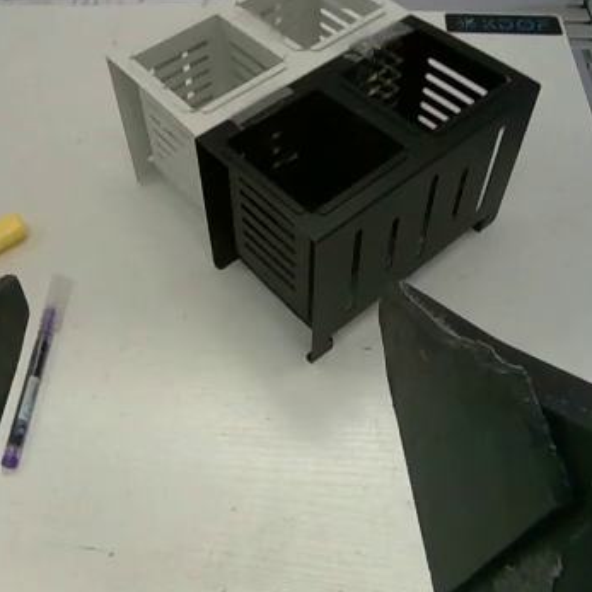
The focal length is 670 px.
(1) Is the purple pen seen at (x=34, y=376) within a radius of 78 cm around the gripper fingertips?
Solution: Yep
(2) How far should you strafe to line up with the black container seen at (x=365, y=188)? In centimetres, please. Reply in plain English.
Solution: The sideways correction needed to align the end effector with the black container seen at (x=365, y=188) is 7.9 cm to the right.
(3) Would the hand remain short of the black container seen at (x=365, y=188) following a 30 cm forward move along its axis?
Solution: Nope
